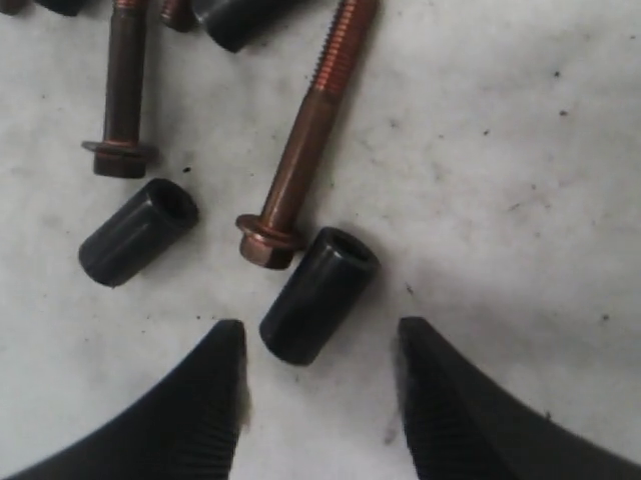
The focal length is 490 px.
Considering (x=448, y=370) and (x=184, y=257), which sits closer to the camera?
(x=448, y=370)

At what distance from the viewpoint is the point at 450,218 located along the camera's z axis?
0.411 ft

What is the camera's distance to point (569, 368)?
0.120m

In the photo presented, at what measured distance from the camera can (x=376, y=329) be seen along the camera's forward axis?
136 millimetres

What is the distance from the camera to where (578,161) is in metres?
0.114

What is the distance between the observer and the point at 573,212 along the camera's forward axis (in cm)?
11.5

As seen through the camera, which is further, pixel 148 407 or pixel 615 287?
pixel 615 287

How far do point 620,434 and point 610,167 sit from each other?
6.4 centimetres

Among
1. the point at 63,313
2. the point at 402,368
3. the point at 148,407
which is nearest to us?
the point at 148,407

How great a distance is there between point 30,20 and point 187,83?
0.212ft

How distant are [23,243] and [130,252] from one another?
61 millimetres

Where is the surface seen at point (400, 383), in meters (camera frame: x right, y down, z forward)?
(0.019, 0.039, 0.116)

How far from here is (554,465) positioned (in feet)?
0.204

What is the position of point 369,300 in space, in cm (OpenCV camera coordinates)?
(1.3, 2.3, 13.6)

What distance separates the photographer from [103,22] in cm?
15.4

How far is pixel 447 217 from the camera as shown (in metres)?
0.125

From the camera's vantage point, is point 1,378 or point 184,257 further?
point 1,378

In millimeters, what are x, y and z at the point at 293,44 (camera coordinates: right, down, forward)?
(-7, -47, 134)

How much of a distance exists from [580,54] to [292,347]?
0.322ft

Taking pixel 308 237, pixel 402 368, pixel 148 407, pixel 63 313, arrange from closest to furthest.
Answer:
pixel 148 407, pixel 402 368, pixel 308 237, pixel 63 313

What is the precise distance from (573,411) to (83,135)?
16.3 centimetres

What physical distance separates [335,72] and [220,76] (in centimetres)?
3.9

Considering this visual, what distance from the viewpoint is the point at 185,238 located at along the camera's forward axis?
15.4cm
